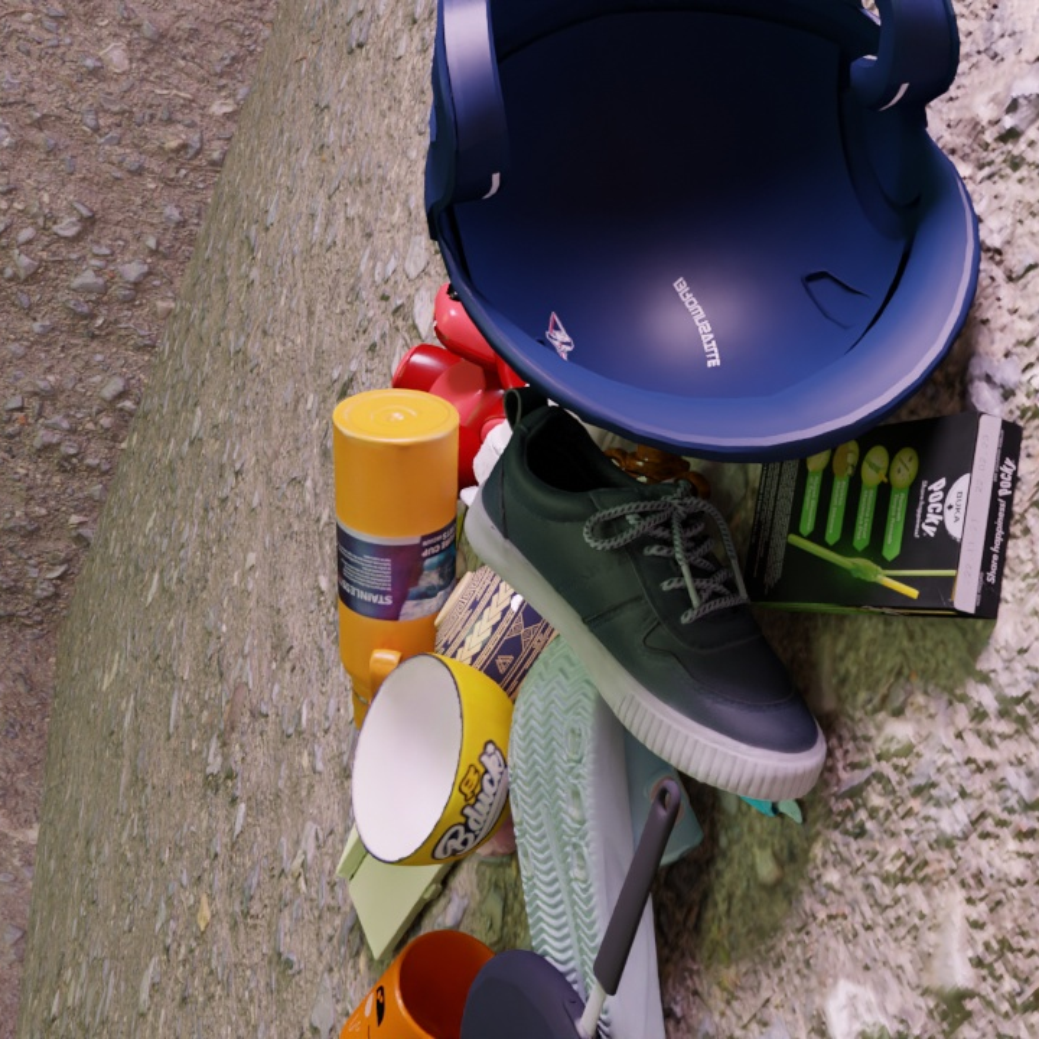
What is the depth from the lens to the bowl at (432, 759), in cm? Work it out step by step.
Edges: (428, 653), (428, 865)
Actual span parallel to the image plane ~ 12.1 cm
Span in the image = 865 - 653 = 212 px
Focal length ~ 1320 px
Depth = focal length * actual span / span in the image = 1320 * 12.1 / 212 = 75.3 cm
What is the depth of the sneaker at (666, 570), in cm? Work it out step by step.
Edges: (504, 408), (820, 776)
Actual span parallel to the image plane ~ 22.6 cm
Span in the image = sqrt((820 - 504)**2 + (776 - 408)**2) = 485 px
Depth = focal length * actual span / span in the image = 1320 * 22.6 / 485 = 61.5 cm
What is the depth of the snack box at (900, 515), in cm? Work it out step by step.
Edges: (753, 515), (1012, 515)
Actual span parallel to the image plane ~ 11.5 cm
Span in the image = 1012 - 753 = 259 px
Depth = focal length * actual span / span in the image = 1320 * 11.5 / 259 = 58.6 cm
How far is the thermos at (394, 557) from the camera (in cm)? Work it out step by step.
Edges: (362, 392), (360, 721)
Actual span parallel to the image plane ~ 21.1 cm
Span in the image = sqrt((362 - 360)**2 + (721 - 392)**2) = 329 px
Depth = focal length * actual span / span in the image = 1320 * 21.1 / 329 = 84.7 cm
